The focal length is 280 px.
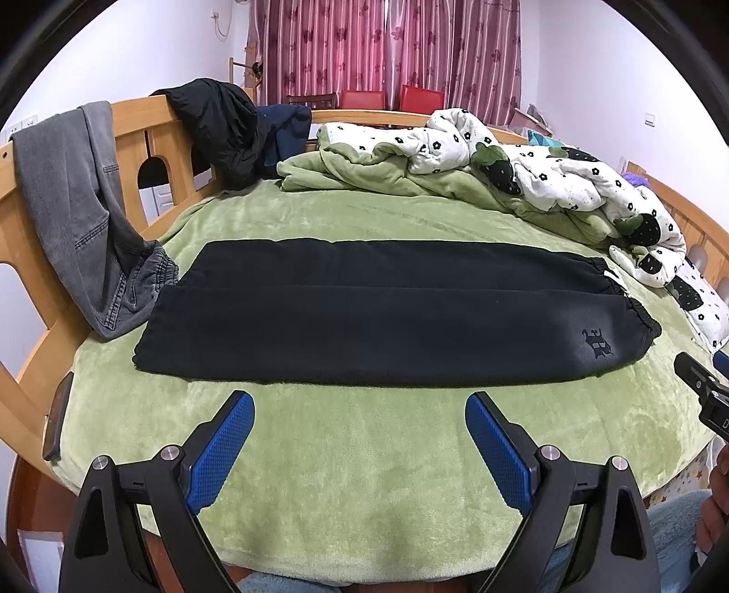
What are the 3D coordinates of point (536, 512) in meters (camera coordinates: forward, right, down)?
(0.047, 0.044, 0.048)

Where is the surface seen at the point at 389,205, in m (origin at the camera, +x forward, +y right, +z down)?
(0.717, 0.080, -0.304)

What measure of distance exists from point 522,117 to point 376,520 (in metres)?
2.665

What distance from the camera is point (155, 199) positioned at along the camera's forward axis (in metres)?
0.566

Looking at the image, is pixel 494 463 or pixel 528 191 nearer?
pixel 494 463

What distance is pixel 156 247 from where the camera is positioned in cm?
45.4

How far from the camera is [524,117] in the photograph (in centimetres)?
155.9

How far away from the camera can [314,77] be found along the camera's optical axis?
1635 mm

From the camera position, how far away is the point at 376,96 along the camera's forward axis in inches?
67.08

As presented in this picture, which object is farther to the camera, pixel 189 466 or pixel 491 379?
pixel 491 379

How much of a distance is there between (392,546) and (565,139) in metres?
2.553

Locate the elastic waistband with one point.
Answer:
(637, 315)

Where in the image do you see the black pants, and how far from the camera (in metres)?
[365,319], 0.348 metres

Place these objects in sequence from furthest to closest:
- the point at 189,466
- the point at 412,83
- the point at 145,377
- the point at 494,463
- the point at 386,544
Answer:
the point at 412,83 → the point at 145,377 → the point at 386,544 → the point at 494,463 → the point at 189,466

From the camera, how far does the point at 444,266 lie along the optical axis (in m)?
0.487

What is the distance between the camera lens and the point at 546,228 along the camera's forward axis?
710 millimetres

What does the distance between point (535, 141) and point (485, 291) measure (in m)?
0.911

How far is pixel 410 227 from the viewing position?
24.23 inches

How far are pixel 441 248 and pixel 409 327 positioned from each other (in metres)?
0.258
